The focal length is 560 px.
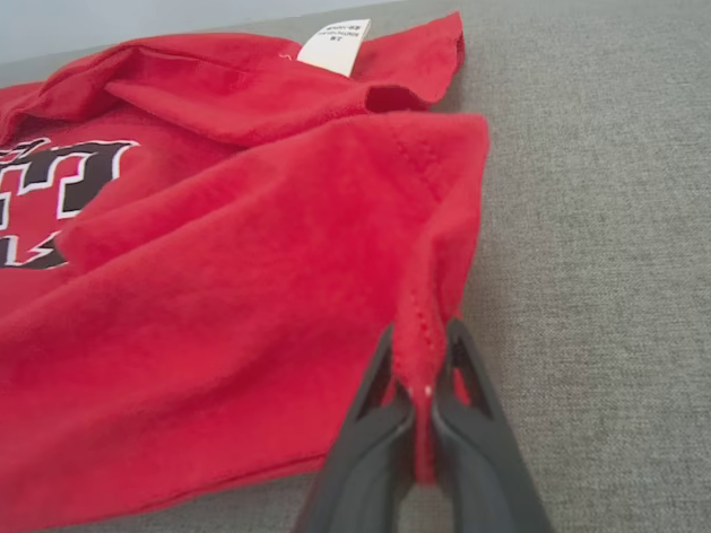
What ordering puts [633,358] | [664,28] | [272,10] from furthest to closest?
[272,10] → [664,28] → [633,358]

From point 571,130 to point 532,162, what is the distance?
2.6cm

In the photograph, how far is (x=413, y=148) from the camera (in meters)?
0.144

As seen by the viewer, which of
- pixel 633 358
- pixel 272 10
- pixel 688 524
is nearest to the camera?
pixel 688 524

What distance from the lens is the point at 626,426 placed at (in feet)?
0.431

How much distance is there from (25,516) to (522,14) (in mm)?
307

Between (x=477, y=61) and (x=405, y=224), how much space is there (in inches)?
6.18

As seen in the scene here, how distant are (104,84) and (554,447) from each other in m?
0.254

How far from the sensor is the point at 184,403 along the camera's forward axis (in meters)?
0.152

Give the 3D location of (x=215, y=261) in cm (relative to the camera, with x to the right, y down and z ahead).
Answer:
(-3.5, -0.1, 14.9)

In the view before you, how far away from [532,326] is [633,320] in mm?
29

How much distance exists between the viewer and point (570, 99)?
22.5 centimetres

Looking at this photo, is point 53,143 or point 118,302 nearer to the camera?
point 118,302

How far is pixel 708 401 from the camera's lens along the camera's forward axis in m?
0.129

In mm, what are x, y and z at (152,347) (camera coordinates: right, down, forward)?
(-53, 21, 156)

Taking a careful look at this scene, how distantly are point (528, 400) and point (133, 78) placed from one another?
0.771ft

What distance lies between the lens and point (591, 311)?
154 millimetres

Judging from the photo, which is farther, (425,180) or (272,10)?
(272,10)

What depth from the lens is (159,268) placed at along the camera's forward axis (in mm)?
150

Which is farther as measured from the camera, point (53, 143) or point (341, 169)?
point (53, 143)

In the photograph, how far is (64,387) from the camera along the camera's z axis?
0.161 metres

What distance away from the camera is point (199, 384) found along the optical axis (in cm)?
15.1

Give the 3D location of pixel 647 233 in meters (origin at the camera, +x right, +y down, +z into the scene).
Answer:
(0.094, -0.011, 0.167)
